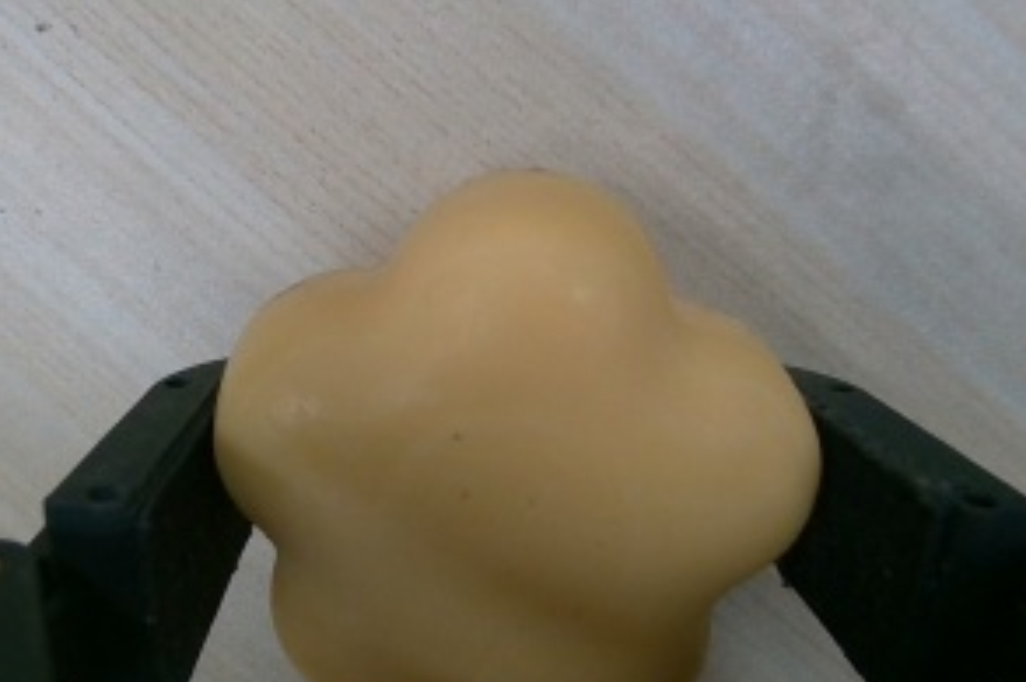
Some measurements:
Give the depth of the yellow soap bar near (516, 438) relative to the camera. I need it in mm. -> Around 66 millimetres
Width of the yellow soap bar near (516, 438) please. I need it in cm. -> Around 5.5 centimetres
